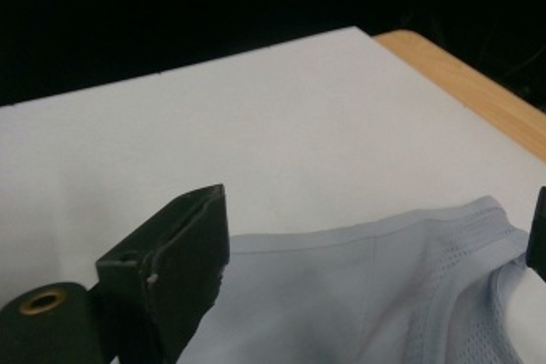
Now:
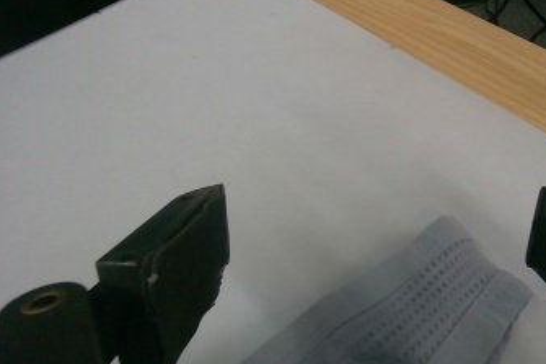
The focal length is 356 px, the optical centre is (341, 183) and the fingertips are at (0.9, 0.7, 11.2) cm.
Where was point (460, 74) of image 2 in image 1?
[508, 135]
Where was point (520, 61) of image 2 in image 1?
out of view
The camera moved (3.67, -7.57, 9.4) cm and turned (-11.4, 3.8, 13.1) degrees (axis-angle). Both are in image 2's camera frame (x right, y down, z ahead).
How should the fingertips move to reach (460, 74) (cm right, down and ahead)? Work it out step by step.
Same point in image 1: (508, 135)
Lens distortion: small
Corrected for the turn = (508, 135) rotated by (11.4, -3.8, -13.1) degrees = (465, 27)
Shift in y = 27 - 74 = -47 px
Pixels from centre = 27 - 183 = -156 px
Depth = (focal length * move down - pixels from centre * move ahead) / shift = (356 * (-7.57) - (-156) * 9.4) / (-47) = (-2694.92 - (-1466.4)) / (-47) = -1228.52 / (-47) = 26.1 cm
Right of the camera = (x - centre x) * depth / focal length = (460 - 341) * 26.1 / 356 = 8.7 cm
Down from the camera = (y - centre y) * depth / focal length = (74 - 183) * 26.1 / 356 = -8.0 cm
From the fingertips = (right, down, depth) - fingertips = (8.7, -8.0, 26.1) - (0.9, 0.7, 11.2) = (7.8, -8.7, 14.9) cm
Is that point where the fingertips would close? no
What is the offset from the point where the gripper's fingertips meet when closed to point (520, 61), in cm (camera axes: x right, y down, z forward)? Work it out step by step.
Same point in image 1: out of view, so can't triangulate
Depth ≈ 26.8 cm
Right of the camera ≈ 13.6 cm
Down from the camera ≈ -9.3 cm
From the fingertips = (right, down, depth) - fingertips = (13.6, -9.3, 26.8) - (0.9, 0.7, 11.2) = (12.7, -10.0, 15.6) cm
Is that point where the fingertips would close? no
